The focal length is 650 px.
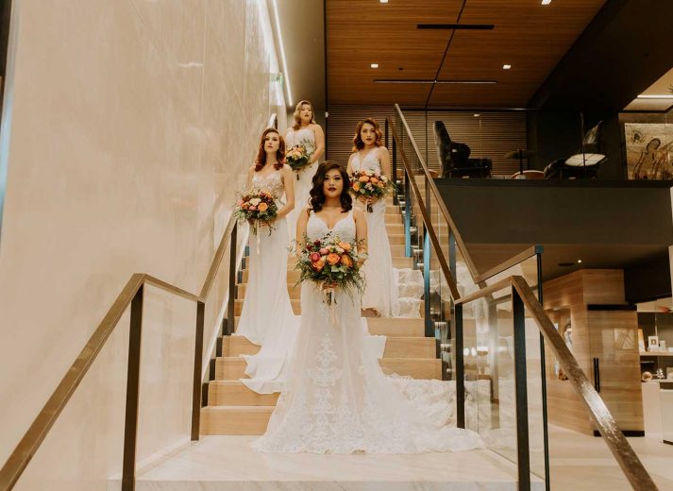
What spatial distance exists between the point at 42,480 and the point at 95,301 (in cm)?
85

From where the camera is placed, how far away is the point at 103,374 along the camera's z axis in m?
3.21

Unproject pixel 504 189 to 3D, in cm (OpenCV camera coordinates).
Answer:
(259, -86, 1005)

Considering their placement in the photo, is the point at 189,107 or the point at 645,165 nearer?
the point at 189,107

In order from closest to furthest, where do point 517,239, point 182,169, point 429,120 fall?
1. point 182,169
2. point 517,239
3. point 429,120

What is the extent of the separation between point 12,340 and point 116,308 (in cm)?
50

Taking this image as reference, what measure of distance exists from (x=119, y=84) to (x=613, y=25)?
972cm

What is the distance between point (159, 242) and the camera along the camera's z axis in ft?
13.4

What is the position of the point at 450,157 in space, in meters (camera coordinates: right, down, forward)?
(1.82, -1.41, 10.42)

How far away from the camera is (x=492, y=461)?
12.5 ft

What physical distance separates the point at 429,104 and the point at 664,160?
6720 mm

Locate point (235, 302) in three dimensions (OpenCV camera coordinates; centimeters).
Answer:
(-105, 59, 680)

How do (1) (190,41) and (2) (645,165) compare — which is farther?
(2) (645,165)

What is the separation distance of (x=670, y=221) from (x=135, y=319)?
931cm

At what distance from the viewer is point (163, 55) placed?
4160mm

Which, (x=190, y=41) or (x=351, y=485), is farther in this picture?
(x=190, y=41)

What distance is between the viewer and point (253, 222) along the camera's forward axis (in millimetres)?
6391

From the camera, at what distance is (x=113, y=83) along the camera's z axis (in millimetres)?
3297

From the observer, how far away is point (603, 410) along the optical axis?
2.15 m

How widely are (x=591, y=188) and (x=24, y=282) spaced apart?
922 centimetres

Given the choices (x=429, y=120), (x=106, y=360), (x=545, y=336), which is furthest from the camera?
(x=429, y=120)

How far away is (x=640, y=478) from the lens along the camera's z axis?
176 centimetres

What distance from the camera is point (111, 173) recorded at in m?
3.28
